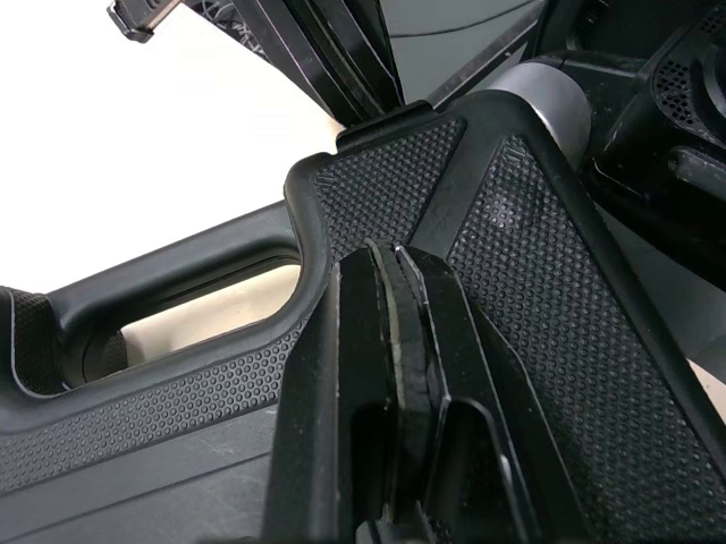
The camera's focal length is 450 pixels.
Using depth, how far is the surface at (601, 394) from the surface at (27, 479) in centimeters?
12.6 centimetres.

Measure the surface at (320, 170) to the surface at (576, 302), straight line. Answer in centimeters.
7.7 centimetres.

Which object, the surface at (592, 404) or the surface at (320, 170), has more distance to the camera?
The surface at (320, 170).

